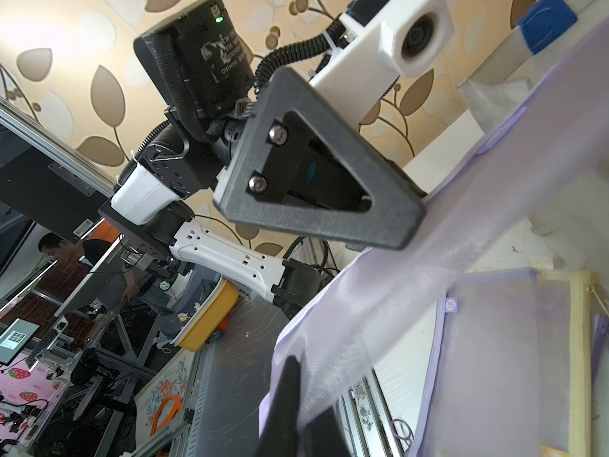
For the spot at pixel column 238, row 395 and the spot at pixel column 453, row 397, which is farther from the camera? Return JSON. -> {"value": "spot at pixel column 238, row 395"}
the camera and the spot at pixel column 213, row 328 more than 69 inches apart? Return JSON. -> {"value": false}
Between the spot at pixel column 30, row 128 and the spot at pixel column 581, row 333, what's closest to the camera? Return JSON. -> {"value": "spot at pixel column 581, row 333"}
Along the viewing direction, how far away is the spot at pixel column 90, row 24 (inches)? Return JSON. -> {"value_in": 19.7}
is the spot at pixel column 526, row 418 closer than 20 inches to the camera
Return JSON. -> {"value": true}
How far is the spot at pixel column 526, row 418 away from the spot at pixel column 90, row 24 (inches)? Return JSON. -> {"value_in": 35.5}
Quick check: how far is the spot at pixel column 581, row 333 from the spot at pixel column 238, row 395 (inches)? Return JSON. -> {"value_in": 24.3}
